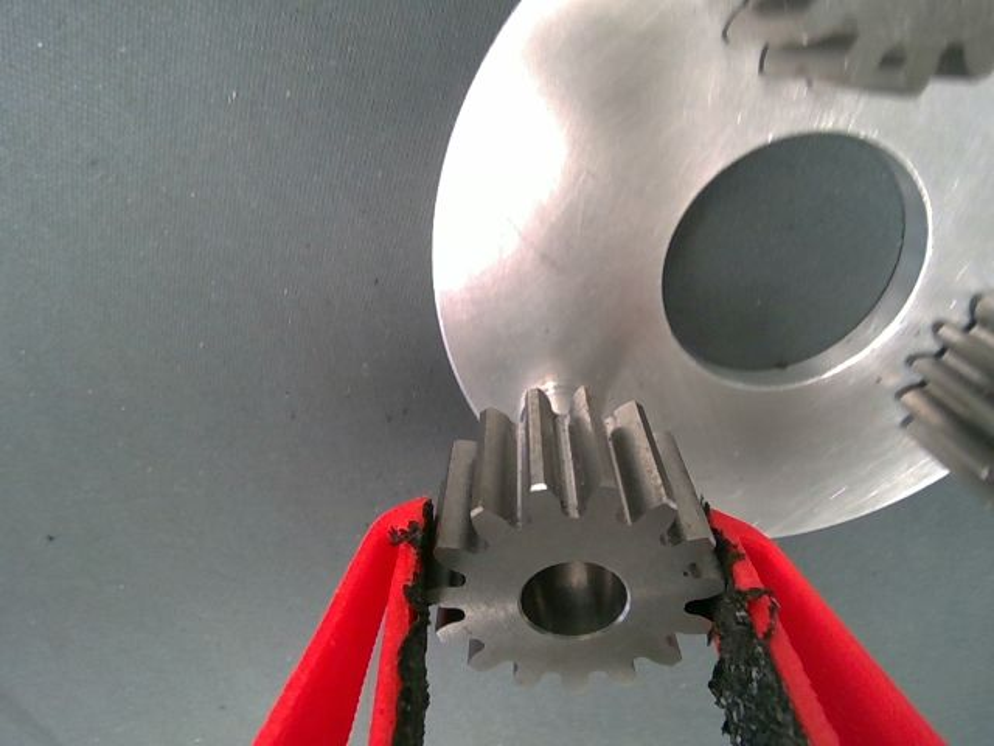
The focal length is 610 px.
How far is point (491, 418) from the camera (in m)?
0.097
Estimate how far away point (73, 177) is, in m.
0.112
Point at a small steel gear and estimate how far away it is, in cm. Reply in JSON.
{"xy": [575, 543], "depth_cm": 8.0}
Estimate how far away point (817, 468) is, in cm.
14.2
